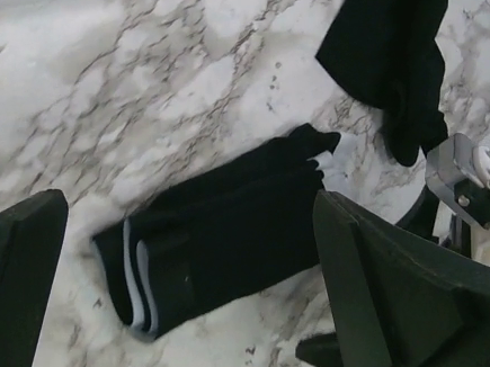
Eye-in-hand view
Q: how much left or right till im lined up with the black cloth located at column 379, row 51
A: 0.164 m to the right
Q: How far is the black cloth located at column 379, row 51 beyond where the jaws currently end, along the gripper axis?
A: about 0.247 m
